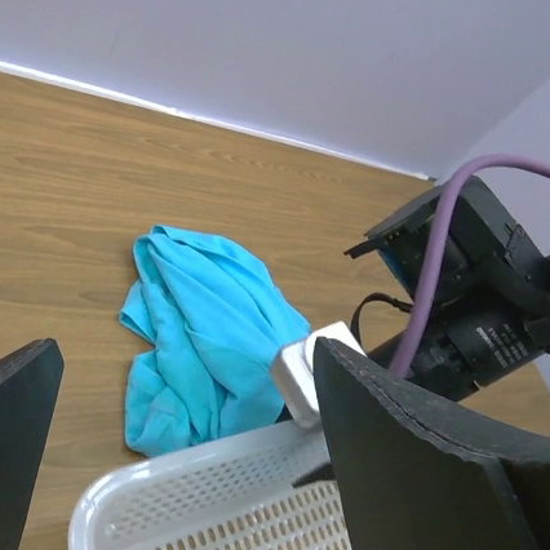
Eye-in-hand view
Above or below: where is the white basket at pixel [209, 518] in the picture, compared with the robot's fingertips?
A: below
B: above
A
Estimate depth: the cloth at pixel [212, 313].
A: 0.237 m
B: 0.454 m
B
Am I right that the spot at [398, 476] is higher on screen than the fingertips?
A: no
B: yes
A
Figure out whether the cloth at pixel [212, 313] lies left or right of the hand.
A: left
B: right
B
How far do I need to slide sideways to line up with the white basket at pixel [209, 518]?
Right by 0.009 m.
